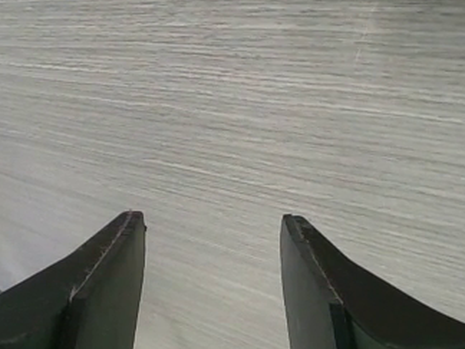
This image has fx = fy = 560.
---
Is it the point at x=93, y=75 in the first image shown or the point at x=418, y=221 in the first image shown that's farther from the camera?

the point at x=93, y=75 in the first image shown

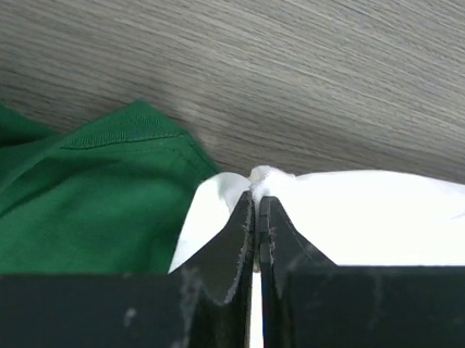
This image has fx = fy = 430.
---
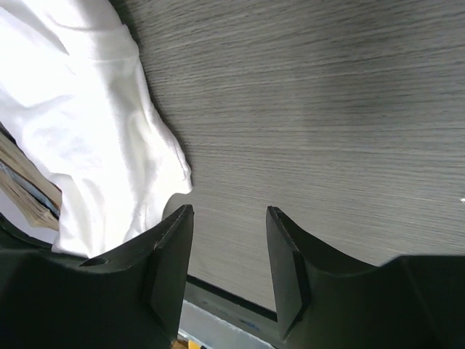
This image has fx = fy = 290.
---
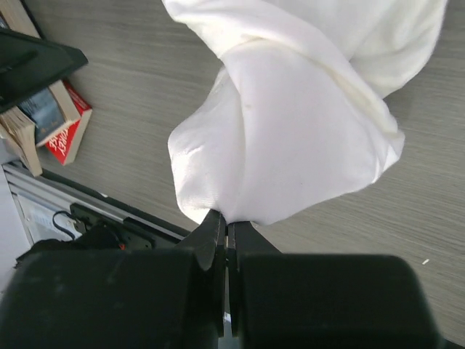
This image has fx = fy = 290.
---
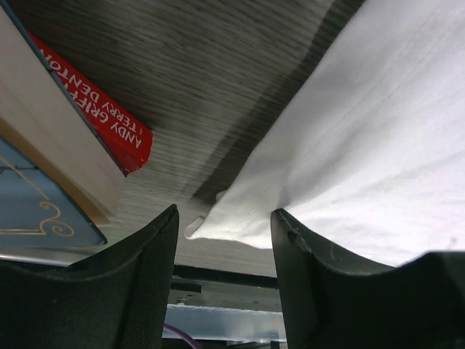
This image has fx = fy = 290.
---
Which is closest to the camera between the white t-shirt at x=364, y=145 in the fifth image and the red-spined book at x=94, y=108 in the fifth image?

the red-spined book

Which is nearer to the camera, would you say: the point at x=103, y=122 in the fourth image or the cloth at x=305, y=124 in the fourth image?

the cloth at x=305, y=124 in the fourth image

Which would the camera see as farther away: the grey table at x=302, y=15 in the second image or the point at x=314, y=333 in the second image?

the grey table at x=302, y=15 in the second image

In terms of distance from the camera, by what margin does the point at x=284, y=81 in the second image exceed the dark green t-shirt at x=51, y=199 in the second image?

3.9 cm

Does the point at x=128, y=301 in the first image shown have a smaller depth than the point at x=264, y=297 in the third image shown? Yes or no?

yes

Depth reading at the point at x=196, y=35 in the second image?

20.1 cm

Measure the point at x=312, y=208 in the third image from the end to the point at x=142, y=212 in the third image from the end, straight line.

17.0 cm

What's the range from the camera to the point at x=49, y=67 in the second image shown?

19.2 cm

